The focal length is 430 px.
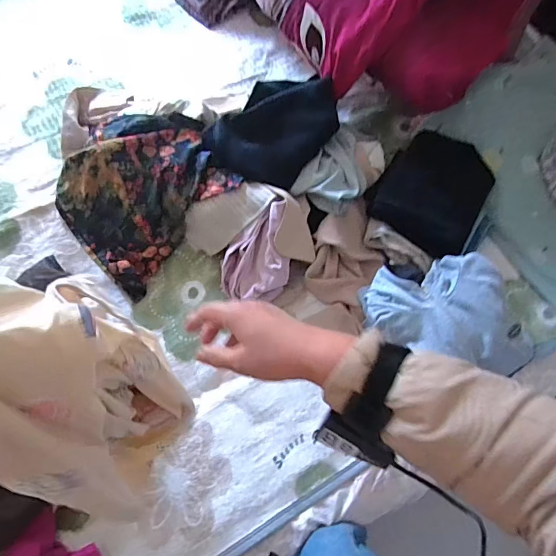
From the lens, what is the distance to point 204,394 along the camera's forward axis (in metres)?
0.89

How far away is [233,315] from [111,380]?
5.46 inches

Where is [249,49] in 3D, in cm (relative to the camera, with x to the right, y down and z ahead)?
(-7.9, -61.8, 128.5)

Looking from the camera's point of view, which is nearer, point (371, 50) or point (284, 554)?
point (284, 554)

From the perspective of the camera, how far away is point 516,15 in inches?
38.70

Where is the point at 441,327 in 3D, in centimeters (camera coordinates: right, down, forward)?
(32.5, 10.3, 84.6)

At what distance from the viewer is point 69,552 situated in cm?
70.8

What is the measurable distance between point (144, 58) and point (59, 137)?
334mm

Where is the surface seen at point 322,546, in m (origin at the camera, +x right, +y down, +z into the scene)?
(0.078, 0.469, 0.686)

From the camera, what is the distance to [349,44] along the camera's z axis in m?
0.98

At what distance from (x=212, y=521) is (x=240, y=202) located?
64.2cm

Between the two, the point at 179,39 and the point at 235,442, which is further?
the point at 179,39

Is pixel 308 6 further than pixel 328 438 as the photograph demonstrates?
Yes

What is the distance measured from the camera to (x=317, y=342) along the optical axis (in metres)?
0.35

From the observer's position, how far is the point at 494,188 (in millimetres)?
1061

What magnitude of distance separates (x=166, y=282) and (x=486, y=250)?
2.502ft

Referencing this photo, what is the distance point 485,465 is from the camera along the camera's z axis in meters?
0.28

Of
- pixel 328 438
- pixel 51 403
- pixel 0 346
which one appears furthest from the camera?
pixel 328 438

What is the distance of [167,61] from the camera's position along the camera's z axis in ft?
4.11

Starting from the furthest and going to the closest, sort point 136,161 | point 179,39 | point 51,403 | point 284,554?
point 179,39, point 136,161, point 284,554, point 51,403

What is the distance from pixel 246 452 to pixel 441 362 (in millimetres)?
600

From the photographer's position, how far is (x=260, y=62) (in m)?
1.26

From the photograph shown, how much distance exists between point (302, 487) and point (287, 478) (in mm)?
34
